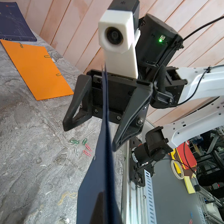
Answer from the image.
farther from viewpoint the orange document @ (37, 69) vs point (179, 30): point (179, 30)
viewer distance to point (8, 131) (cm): 27.8
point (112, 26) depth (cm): 14.5
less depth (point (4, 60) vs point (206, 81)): point (206, 81)
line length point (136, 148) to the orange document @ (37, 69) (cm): 42.0
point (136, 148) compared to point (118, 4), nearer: point (118, 4)
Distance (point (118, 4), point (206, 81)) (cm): 24.1
